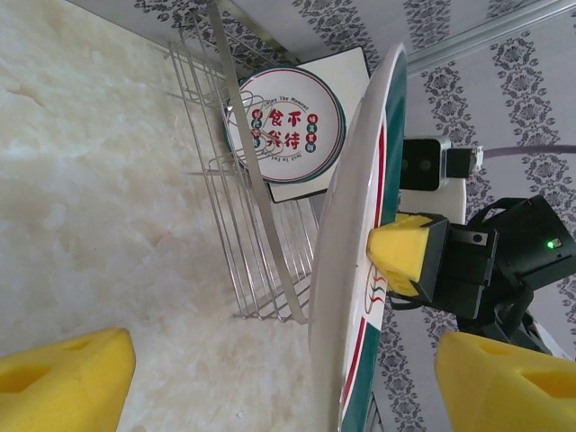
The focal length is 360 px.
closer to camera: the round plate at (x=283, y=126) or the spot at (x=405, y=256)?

the spot at (x=405, y=256)

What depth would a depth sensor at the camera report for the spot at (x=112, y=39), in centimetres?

39.4 centimetres

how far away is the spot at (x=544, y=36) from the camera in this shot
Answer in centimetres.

66.8 centimetres

